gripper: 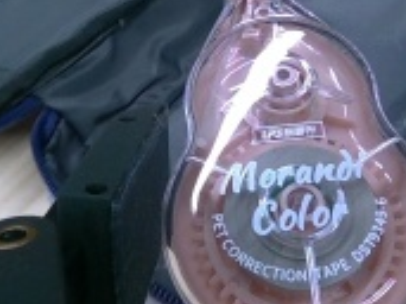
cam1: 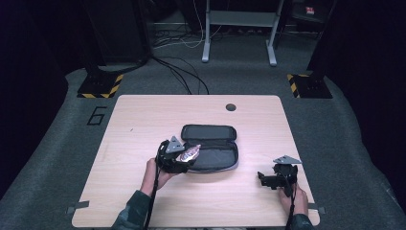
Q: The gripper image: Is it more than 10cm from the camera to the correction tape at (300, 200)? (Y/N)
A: N
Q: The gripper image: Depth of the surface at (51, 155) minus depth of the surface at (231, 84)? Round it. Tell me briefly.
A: Approximately 10cm.
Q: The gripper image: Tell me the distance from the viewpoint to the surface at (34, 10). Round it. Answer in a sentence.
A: It's 22cm away.
